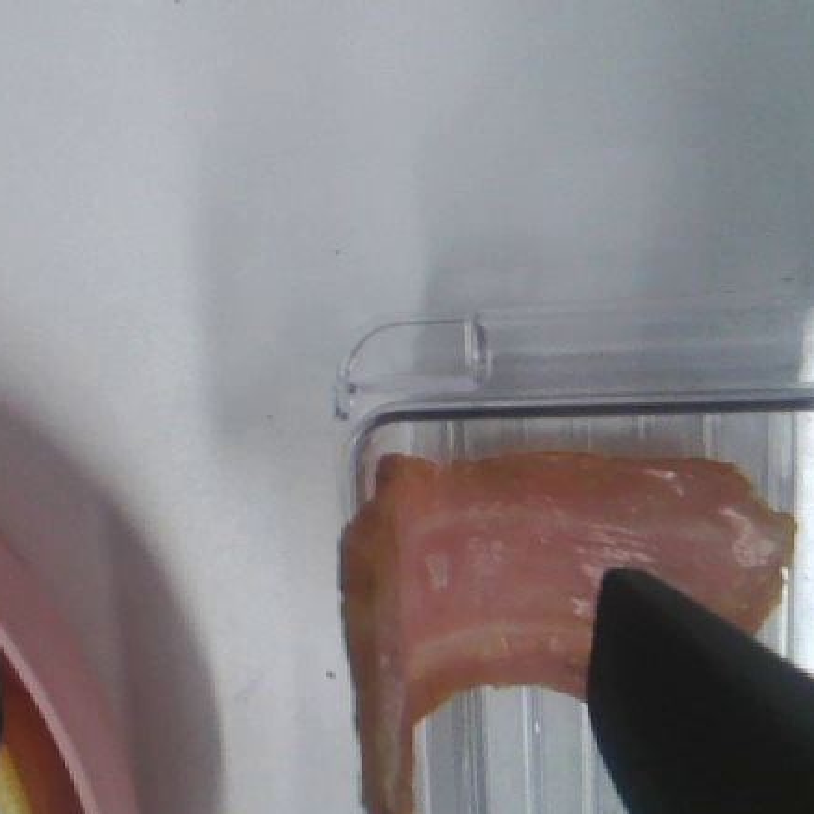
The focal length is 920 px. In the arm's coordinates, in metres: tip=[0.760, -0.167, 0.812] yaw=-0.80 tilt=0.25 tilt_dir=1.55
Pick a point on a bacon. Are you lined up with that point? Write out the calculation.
Bacon: pixel (475, 560)
Spot straight below the gripper: (329, 505)
Error right in the image ≈ 0.028 m
Error up in the image ≈ -0.007 m
Image right, in the arm's axes = (cos(yaw), sin(yaw)) = (cos(-0.80), sin(-0.80)) = (0.697, -0.717)
Image up, in the arm's axes = (-sin(yaw), cos(yaw)) = (0.717, 0.697)
Move = error right × image right + error up × image up = 0.028 × (0.697, -0.717) + (-0.007) × (0.717, 0.697) = (0.014, -0.025) m
New position = tip + move = (0.760, -0.167) + (0.014, -0.025) = (0.774, -0.192) m
Distance to move = √(0.014² + (-0.025)²) = 0.029 m
Lined up (within 0.02 m)? 0.029 ≥ 0.02, so no
